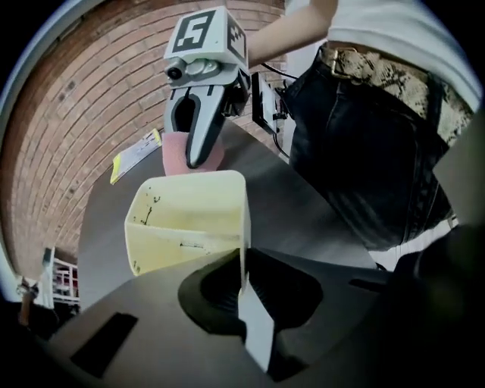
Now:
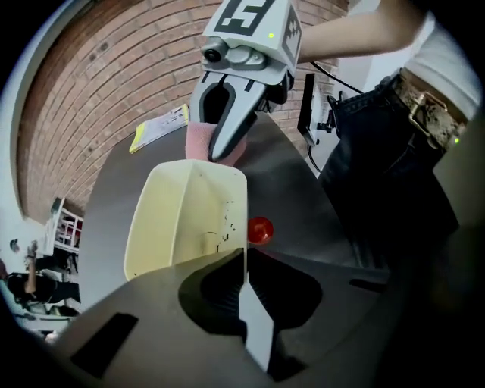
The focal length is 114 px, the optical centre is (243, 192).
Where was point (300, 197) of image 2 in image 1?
[272, 179]
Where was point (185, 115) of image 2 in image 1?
[156, 138]
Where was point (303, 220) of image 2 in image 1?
[280, 197]
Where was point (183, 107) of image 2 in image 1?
[153, 131]
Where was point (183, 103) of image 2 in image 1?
[153, 128]
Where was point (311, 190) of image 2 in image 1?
[281, 171]
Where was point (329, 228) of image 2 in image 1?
[306, 198]
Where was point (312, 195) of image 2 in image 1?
[282, 175]
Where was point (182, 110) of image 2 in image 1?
[153, 134]
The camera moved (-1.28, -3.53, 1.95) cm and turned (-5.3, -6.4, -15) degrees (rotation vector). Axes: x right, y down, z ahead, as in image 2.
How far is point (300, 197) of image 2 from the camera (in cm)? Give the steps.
In image 1: (272, 179)
Lens distortion: small
With the camera's turn undone = (272, 179) rotated by (5.3, 6.4, 15) degrees = (290, 178)
Shift in y = 178 - 197 = -19 px
Pixels from centre = 178 - 192 = -14 px
Depth = (focal length * move down - pixels from centre * move ahead) / shift = (114 * (-3.53) - (-14) * 1.95) / (-19) = (-402.42 - (-27.3)) / (-19) = -375.12 / (-19) = 19.7 cm
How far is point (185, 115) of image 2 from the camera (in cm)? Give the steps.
In image 1: (156, 138)
Lens distortion: too large to triangulate
Estimated depth ~ 36.5 cm
